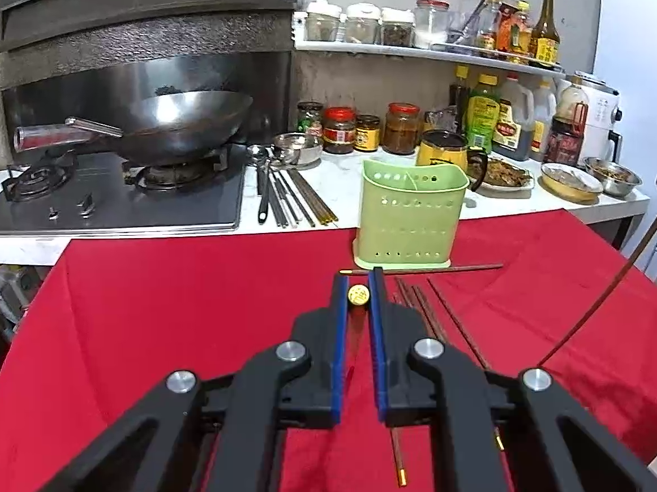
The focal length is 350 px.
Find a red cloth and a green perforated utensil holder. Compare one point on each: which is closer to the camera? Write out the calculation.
Red cloth: at (123, 312), depth ≈ 34.6 cm
Green perforated utensil holder: at (409, 205), depth ≈ 43.8 cm
Comparison: 34.6 < 43.8
Answer: red cloth
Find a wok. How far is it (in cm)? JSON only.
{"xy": [145, 123], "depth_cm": 70.2}
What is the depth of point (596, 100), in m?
0.831
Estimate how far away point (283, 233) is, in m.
0.539
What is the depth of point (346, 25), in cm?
74.7
